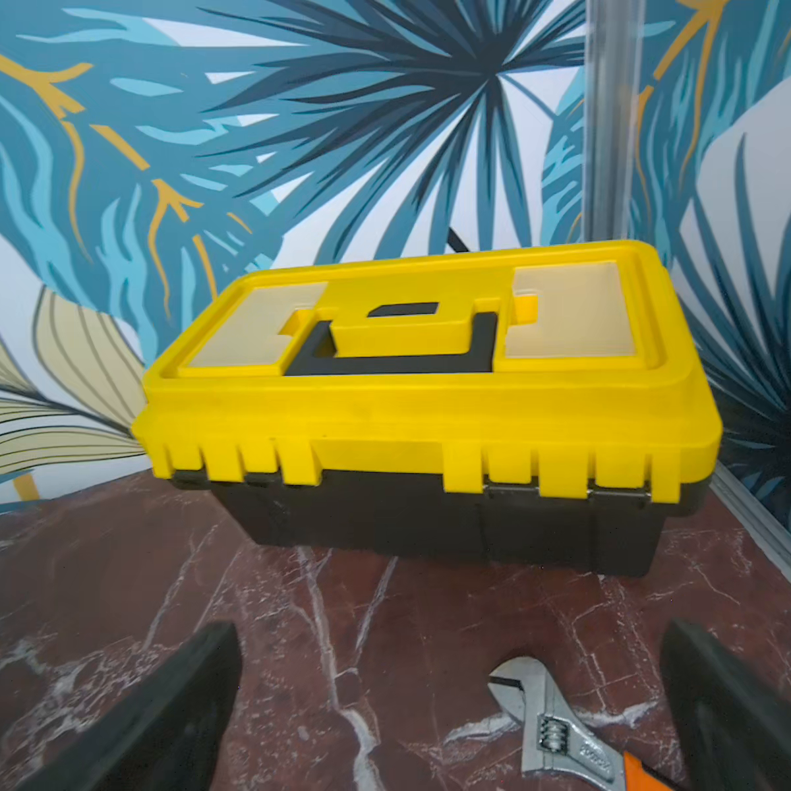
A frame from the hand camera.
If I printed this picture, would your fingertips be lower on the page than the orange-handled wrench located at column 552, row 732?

No.

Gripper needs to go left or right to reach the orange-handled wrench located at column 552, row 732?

Right, I think.

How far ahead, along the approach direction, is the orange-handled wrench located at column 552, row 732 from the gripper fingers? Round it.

Something like 9 centimeters.

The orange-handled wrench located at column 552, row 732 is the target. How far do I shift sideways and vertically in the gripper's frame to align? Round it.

You'd move 6 centimeters to the right and 20 centimeters down.

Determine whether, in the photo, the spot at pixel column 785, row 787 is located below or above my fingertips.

The spot at pixel column 785, row 787 appears below the fingertips in the photo.

